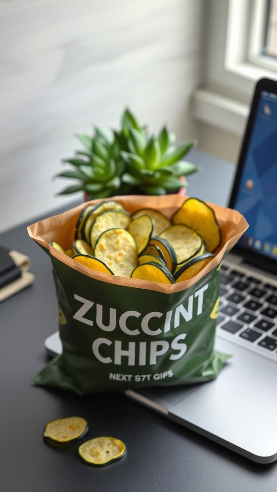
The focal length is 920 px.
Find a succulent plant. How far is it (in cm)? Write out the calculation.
Pixel: (128, 162)
Edge pixels: (58, 175), (192, 164)
Span in pixels = √((192 - 58)² + (175 - 164)²) = 134 px
Physical span ≈ 13.9 cm
Depth = focal length × physical span / span in pixels = 920 × 13.9 / 134 = 95.4 cm
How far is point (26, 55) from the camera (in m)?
1.016
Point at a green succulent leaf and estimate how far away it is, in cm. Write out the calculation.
Pixel: (177, 154)
Edge pixels: (160, 166), (195, 141)
Span in pixels = √((195 - 160)² + (166 - 141)²) = 43 px
Physical span ≈ 4.4 cm
Depth = focal length × physical span / span in pixels = 920 × 4.4 / 43 = 94.1 cm
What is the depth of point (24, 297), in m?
0.905
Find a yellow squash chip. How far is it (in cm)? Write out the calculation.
Pixel: (199, 221)
Edge pixels: (183, 203), (220, 243)
Span in pixels = √((220 - 183)² + (243 - 203)²) = 54 px
Physical span ≈ 4.6 cm
Depth = focal length × physical span / span in pixels = 920 × 4.6 / 54 = 78.4 cm
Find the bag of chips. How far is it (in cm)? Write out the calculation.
Pixel: (136, 290)
Edge pixels: (93, 391), (177, 196)
Span in pixels = √((177 - 93)² + (391 - 196)²) = 212 px
Physical span ≈ 17.1 cm
Depth = focal length × physical span / span in pixels = 920 × 17.1 / 212 = 74.2 cm
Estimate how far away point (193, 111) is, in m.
1.304
